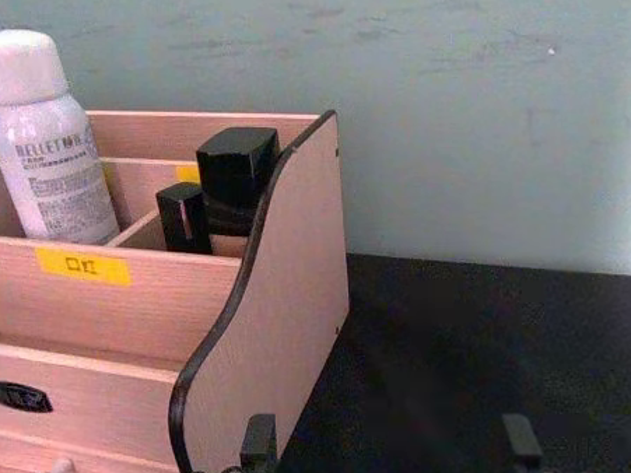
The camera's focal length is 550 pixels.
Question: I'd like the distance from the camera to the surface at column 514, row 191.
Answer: 395 mm

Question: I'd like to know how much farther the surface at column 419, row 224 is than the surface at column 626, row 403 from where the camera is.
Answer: 159 mm

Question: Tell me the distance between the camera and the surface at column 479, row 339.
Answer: 332 mm

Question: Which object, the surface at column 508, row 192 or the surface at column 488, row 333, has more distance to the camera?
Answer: The surface at column 508, row 192

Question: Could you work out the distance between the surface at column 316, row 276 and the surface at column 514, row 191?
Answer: 179 mm

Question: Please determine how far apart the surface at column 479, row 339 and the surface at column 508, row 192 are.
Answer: 123 mm

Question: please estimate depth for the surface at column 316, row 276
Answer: 304 mm

